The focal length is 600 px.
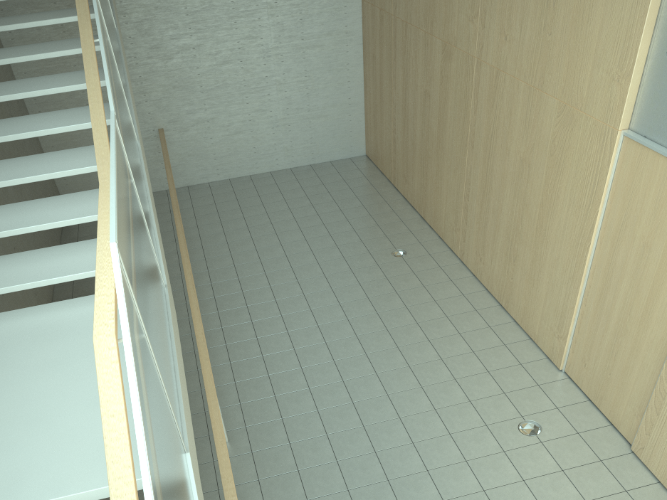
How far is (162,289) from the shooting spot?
3.70 metres

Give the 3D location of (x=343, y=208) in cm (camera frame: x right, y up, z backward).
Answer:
(13, 54, -884)

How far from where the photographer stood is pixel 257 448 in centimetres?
479

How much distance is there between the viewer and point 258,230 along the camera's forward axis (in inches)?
331

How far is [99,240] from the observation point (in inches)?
111

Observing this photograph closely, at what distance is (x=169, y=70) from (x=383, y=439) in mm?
6476

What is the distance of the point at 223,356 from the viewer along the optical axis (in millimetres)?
5968

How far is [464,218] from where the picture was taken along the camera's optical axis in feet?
23.3

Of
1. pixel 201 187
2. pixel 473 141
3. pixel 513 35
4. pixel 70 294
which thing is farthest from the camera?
pixel 201 187

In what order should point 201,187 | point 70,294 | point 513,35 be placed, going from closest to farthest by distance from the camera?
1. point 513,35
2. point 70,294
3. point 201,187

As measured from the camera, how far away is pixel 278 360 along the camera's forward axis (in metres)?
5.85

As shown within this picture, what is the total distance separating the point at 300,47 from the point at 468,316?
16.7 ft

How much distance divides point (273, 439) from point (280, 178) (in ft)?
18.7

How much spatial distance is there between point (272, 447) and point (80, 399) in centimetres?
208

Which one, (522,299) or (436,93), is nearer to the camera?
(522,299)

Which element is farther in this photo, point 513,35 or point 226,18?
point 226,18

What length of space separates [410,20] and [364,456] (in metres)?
5.29

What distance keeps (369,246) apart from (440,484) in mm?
3920

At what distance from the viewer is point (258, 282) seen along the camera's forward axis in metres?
7.23

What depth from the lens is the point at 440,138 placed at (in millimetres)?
7476

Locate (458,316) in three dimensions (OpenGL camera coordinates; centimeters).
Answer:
(128, -66, -632)

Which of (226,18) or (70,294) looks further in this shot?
(226,18)

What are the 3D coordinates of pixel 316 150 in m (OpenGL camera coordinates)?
(-0.27, 1.47, -10.28)
